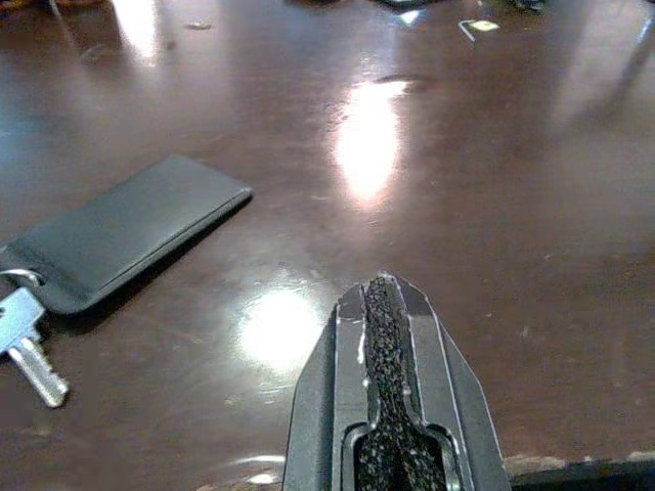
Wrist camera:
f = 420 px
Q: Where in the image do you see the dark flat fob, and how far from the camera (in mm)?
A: x=124, y=229, 185 millimetres
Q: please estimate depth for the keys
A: It's about 143 millimetres away.
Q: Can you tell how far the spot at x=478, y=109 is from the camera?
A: That's 270 millimetres.
